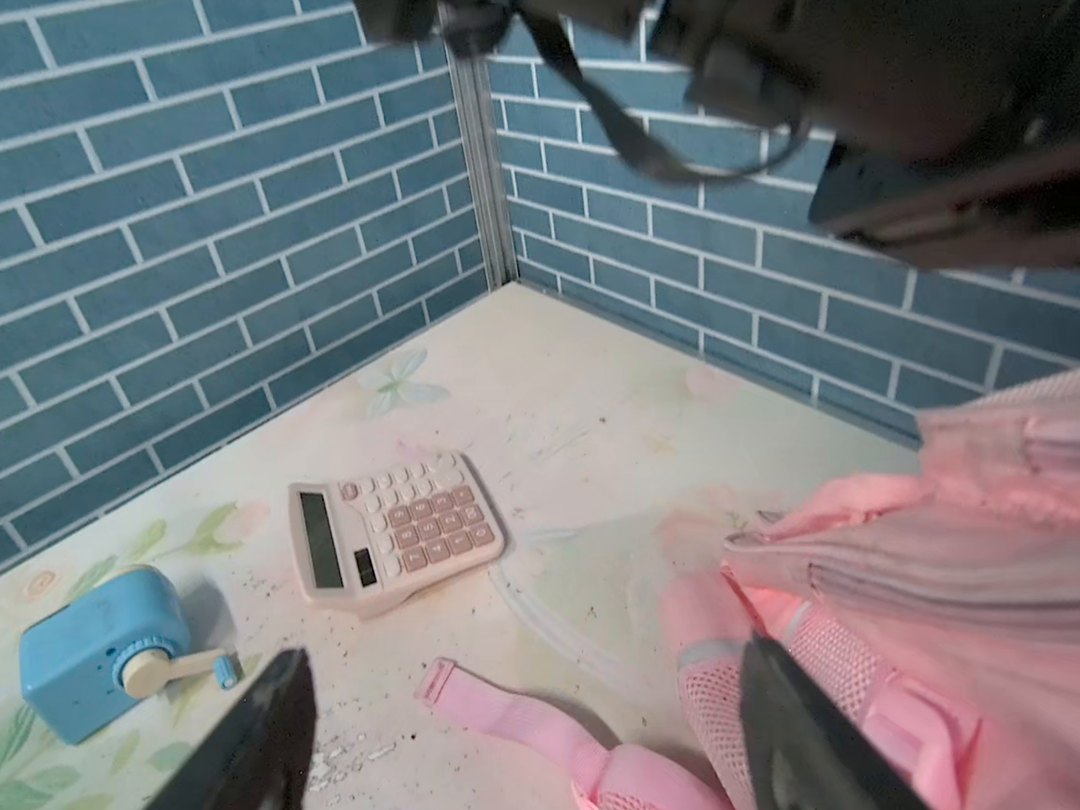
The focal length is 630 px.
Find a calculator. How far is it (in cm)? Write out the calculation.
Location: (401, 529)
Opposite edges: (294, 558), (495, 516)
Size in the image = sqrt((495 - 294)^2 + (558 - 516)^2) = 205 px
Actual size: about 14.8 cm
Depth = focal length * actual size / size in the image = 630 * 14.8 / 205 = 45.5 cm
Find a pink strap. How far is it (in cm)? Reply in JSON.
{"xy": [462, 698], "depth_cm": 38.6}
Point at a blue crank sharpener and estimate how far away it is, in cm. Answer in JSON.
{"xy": [123, 617], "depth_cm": 40.2}
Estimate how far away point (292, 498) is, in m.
0.488
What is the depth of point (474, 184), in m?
0.822
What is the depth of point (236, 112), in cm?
61.4
